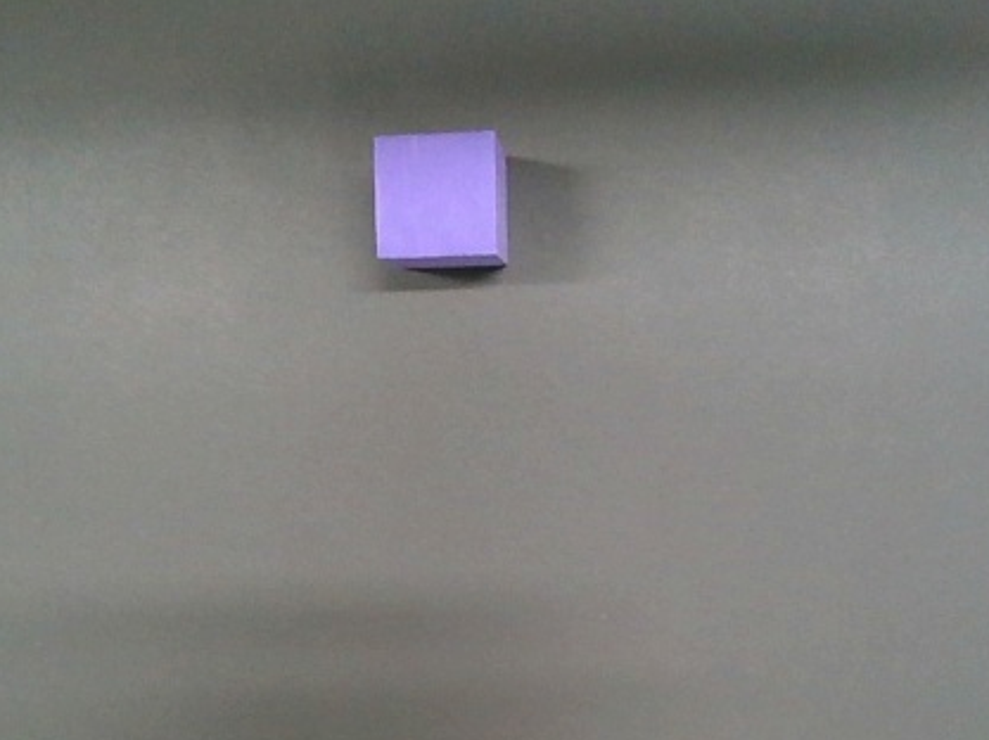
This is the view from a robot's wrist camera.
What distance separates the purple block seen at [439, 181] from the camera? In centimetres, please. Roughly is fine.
about 45cm
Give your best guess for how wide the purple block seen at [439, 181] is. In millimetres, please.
about 65mm
